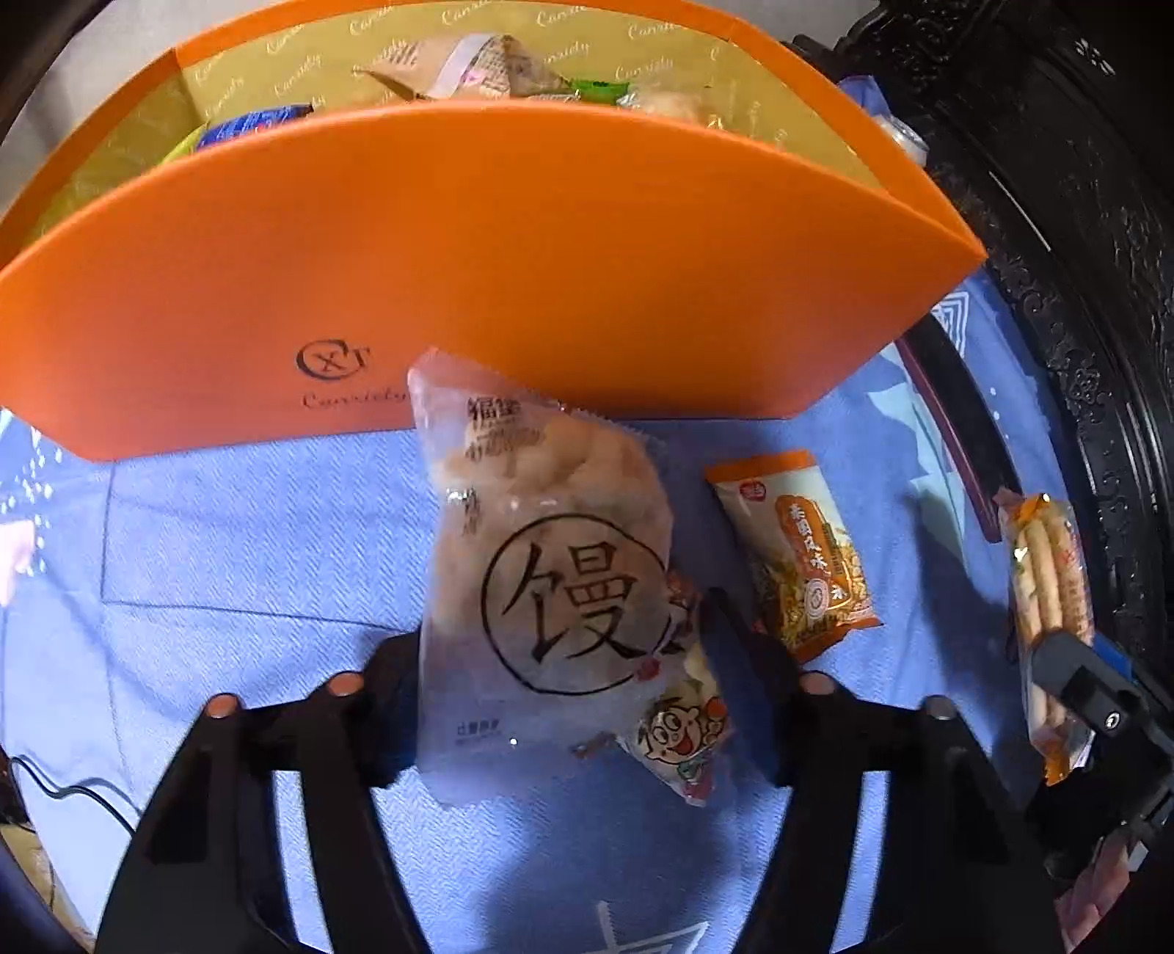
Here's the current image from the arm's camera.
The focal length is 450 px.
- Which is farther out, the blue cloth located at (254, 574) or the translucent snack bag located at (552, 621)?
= blue cloth
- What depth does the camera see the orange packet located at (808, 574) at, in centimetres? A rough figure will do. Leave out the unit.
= 14
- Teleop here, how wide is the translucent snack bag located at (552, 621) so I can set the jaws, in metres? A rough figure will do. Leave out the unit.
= 0.05
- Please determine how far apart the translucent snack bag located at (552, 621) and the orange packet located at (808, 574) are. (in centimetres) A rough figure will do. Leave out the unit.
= 10
